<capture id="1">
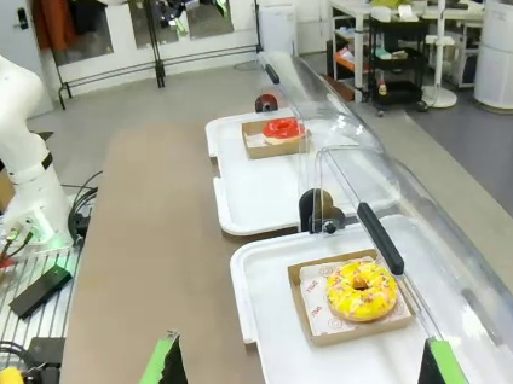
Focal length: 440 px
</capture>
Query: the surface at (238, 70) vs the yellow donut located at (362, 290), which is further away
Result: I'd go with the surface at (238, 70).
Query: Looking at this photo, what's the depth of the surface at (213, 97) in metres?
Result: 3.55 metres, roughly.
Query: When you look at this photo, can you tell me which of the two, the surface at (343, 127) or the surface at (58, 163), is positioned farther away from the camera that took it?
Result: Looks like the surface at (58, 163).
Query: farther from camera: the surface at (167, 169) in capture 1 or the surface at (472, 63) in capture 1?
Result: The surface at (472, 63) in capture 1 is deeper.
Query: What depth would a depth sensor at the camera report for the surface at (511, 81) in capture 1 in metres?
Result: It's 2.95 metres away.
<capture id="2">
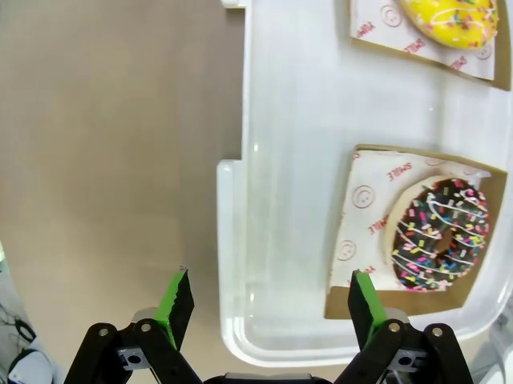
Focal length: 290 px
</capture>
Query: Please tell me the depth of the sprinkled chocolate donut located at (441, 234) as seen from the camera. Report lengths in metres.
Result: I'd say 0.18 metres.
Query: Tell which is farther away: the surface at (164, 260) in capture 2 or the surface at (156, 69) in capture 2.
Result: The surface at (164, 260) in capture 2 sits farther back.
